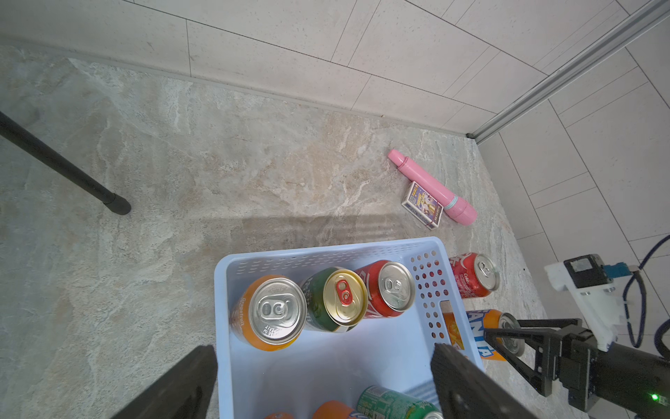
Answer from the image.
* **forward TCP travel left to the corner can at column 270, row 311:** 87 millimetres
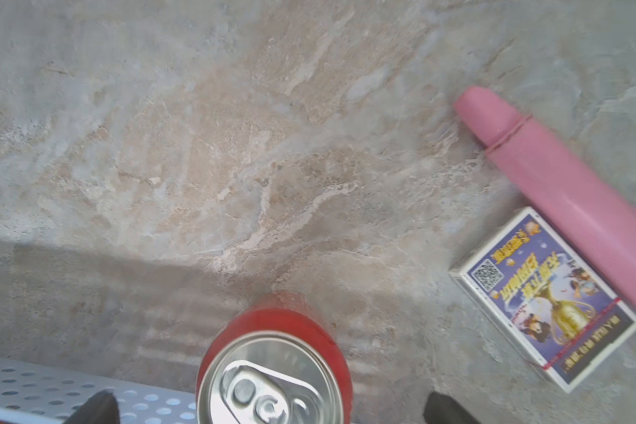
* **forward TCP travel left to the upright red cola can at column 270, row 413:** 21 millimetres
